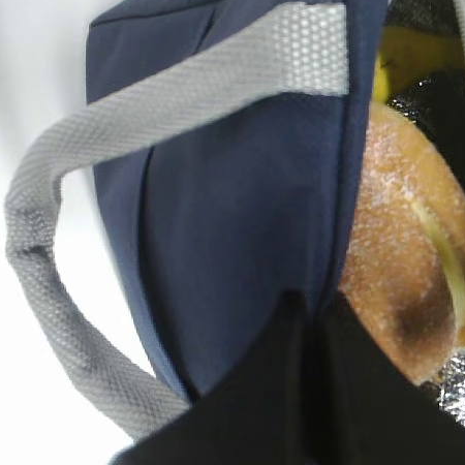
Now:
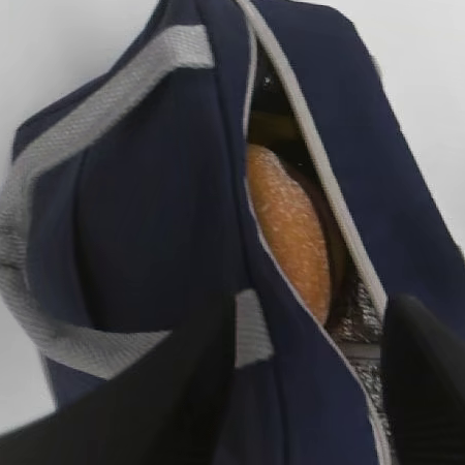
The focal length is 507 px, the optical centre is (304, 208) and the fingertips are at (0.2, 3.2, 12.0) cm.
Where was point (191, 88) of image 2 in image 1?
[301, 127]
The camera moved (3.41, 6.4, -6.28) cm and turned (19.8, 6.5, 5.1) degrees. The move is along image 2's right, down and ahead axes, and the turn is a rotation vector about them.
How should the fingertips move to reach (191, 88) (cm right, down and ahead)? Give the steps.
Match in image 1: (301, 127)
Lens distortion: small
Corrected for the turn = (301, 127) rotated by (-19.8, -6.5, -5.1) degrees = (243, 307)
Disparity in y = 307 - 88 = 219 px
Pixels from centre = 307 - 208 = 99 px
Depth = (focal length * move down - pixels from centre * move ahead) / disparity = (507 * 6.4 - 99 * (-6.28)) / 219 = (3244.8 - (-621.72)) / 219 = 3866.52 / 219 = 17.7 cm
Right of the camera = (x - centre x) * depth / focal length = (191 - 304) * 17.7 / 507 = -3.9 cm
Down from the camera = (y - centre y) * depth / focal length = (88 - 208) * 17.7 / 507 = -4.2 cm
From the fingertips = (right, down, depth) - fingertips = (-3.9, -4.2, 17.7) - (0.2, 3.2, 12.0) = (-4.1, -7.4, 5.7) cm
Between the fingers? no
